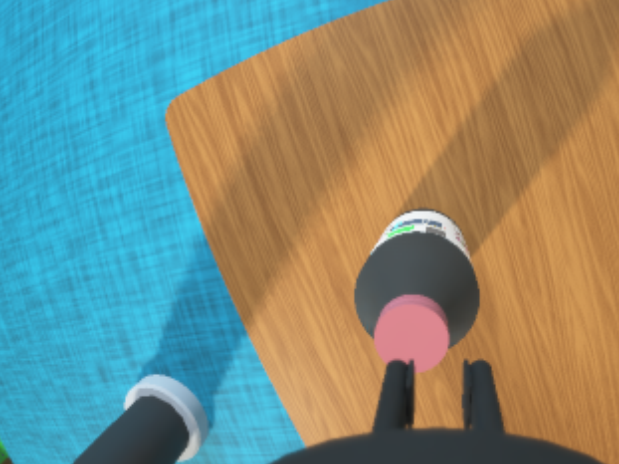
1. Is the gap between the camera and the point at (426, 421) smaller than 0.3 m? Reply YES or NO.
NO
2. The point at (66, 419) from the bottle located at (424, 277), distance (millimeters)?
504 mm
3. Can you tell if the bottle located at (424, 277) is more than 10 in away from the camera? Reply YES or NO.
NO
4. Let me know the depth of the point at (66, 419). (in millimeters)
483 mm
